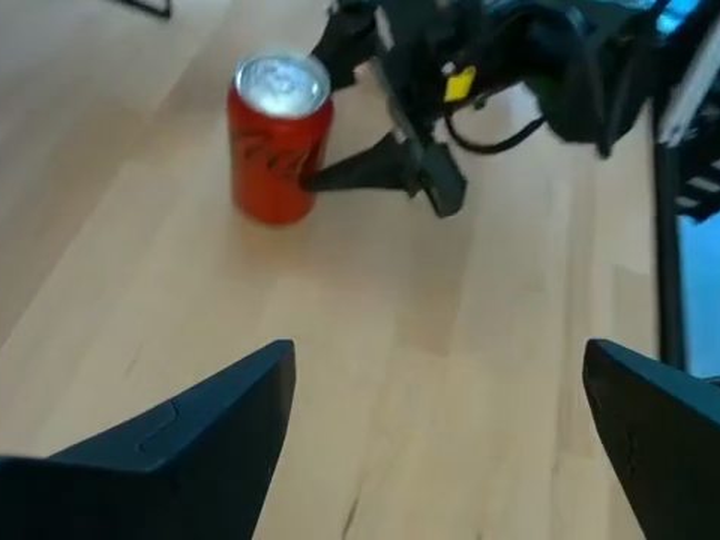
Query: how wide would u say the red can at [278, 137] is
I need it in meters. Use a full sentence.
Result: The breadth of the red can at [278, 137] is about 0.058 meters.
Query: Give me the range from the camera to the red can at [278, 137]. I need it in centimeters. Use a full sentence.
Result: The depth of the red can at [278, 137] is 28.3 centimeters.
